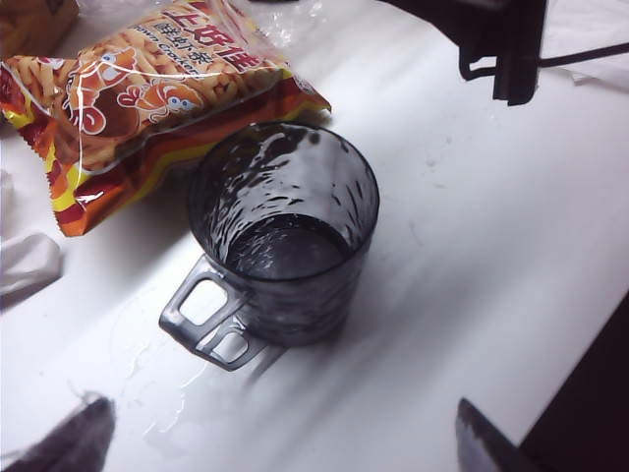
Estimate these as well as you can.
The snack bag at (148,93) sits 24.2 centimeters from the camera.
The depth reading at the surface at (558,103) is 34.0 centimeters.
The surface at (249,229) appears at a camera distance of 24.8 centimeters.
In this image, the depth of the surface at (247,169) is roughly 20.8 centimeters.
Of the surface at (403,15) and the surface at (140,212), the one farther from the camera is the surface at (403,15).
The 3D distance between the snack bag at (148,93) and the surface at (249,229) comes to 9.0 centimeters.
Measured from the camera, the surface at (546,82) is 35.1 centimeters away.
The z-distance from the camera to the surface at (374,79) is 34.7 centimeters.
